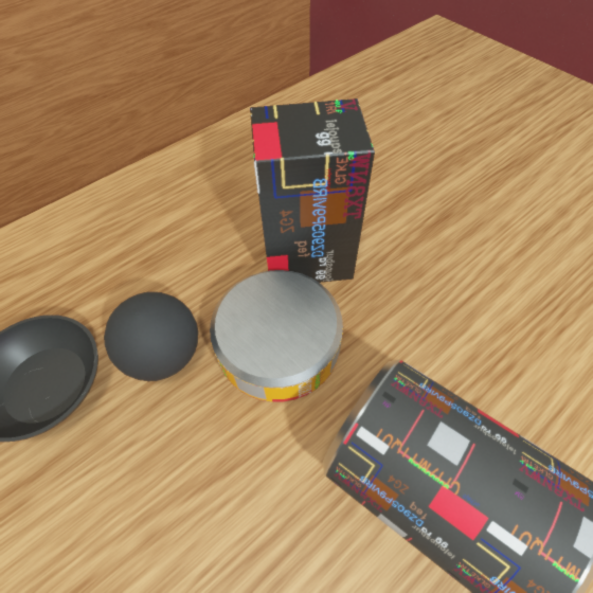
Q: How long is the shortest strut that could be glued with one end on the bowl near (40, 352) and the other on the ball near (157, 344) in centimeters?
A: 0.8 cm
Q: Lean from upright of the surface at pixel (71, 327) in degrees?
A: 30°
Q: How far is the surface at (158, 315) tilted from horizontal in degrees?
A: 23°
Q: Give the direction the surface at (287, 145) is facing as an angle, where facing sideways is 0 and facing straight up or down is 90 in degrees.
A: 90°
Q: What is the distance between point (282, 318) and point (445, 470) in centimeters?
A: 12.7 cm
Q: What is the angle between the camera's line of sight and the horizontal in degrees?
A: 57°
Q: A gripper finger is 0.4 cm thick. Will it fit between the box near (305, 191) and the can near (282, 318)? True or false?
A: true
